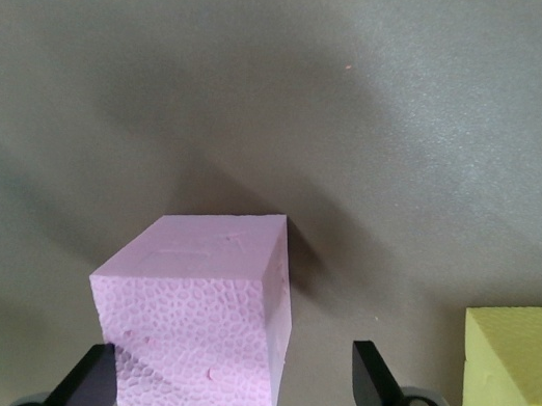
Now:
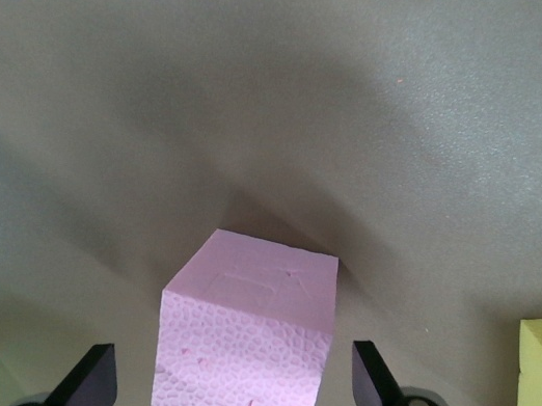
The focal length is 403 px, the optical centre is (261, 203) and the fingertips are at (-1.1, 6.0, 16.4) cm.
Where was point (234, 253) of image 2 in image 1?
[174, 232]
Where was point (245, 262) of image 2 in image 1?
[184, 236]
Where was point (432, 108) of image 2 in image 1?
[380, 95]
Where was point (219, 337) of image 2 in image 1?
[156, 310]
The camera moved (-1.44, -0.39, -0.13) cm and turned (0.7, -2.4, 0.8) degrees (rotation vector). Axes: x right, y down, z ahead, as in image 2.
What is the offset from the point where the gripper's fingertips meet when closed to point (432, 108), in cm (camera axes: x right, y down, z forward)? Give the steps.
Match in image 1: (380, 95)
Lens distortion: small
Corrected for the turn = (380, 95) rotated by (-0.7, 2.4, -0.8) degrees = (397, 97)
Shift in x = 397 - 432 = -35 px
Pixels from centre = 397 - 261 = 136 px
Depth = (focal length · move right - pixels from centre · move ahead) / shift = (403 · (-1.44) - 136 · (-0.13)) / (-35) = (-580.32 - (-17.68)) / (-35) = -562.64 / (-35) = 16.1 cm
Right of the camera = (x - centre x) · depth / focal length = (432 - 261) · 16.1 / 403 = 6.8 cm
Down from the camera = (y - centre y) · depth / focal length = (108 - 203) · 16.1 / 403 = -3.8 cm
From the fingertips = (right, down, depth) - fingertips = (6.8, -3.8, 16.1) - (-1.1, 6.0, 16.4) = (7.9, -9.8, -0.3) cm
Between the fingers? no
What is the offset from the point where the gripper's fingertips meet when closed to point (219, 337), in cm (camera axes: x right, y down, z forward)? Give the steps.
Match in image 1: (156, 310)
Lens distortion: small
Corrected for the turn = (156, 310) rotated by (-0.7, 2.4, -0.8) degrees = (175, 316)
Shift in x = 175 - 219 = -44 px
Pixels from centre = 175 - 261 = -86 px
Depth = (focal length · move right - pixels from centre · move ahead) / shift = (403 · (-1.44) - (-86) · (-0.13)) / (-44) = (-580.32 - 11.18) / (-44) = -591.5 / (-44) = 13.4 cm
Right of the camera = (x - centre x) · depth / focal length = (219 - 261) · 13.4 / 403 = -1.4 cm
Down from the camera = (y - centre y) · depth / focal length = (337 - 203) · 13.4 / 403 = 4.5 cm
From the fingertips = (right, down, depth) - fingertips = (-1.4, 4.5, 13.4) - (-1.1, 6.0, 16.4) = (-0.3, -1.5, -3.0) cm
Between the fingers? no
